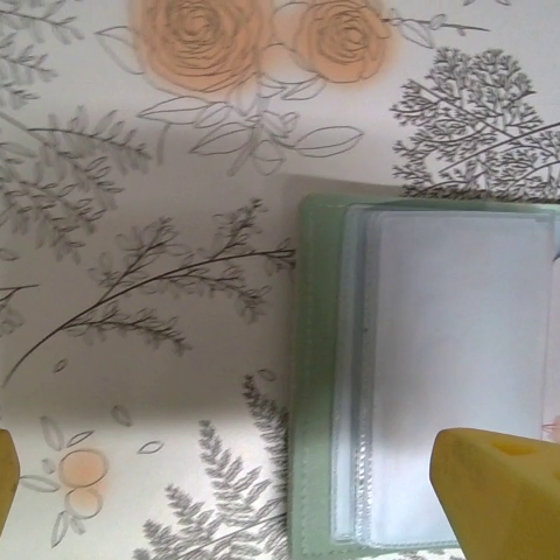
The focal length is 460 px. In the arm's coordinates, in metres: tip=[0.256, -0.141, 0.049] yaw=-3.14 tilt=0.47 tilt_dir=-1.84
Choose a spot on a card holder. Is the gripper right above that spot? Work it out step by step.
Card holder: pixel (387, 267)
Where the gripper would land: (222, 400)
Offset right in the image ≈ 0.047 m
Offset up in the image ≈ 0.038 m
Image right, in the arm's axes = (cos(yaw), sin(yaw)) = (cos(-3.14), sin(-3.14)) = (-1.000, -0.002)
Image up, in the arm's axes = (-sin(yaw), cos(yaw)) = (0.002, -1.000)
Move = offset right * image right + offset up * image up = 0.047 * (-1.000, -0.002) + 0.038 * (0.002, -1.000) = (-0.047, -0.038) m
Target = tip + move = (0.256, -0.141) + (-0.047, -0.038) = (0.209, -0.179) m
Length of the move = sqrt((-0.047)^2 + (-0.038)^2) = 0.060 m
Lined up (within 0.02 m)? 0.060 >= 0.02, so no
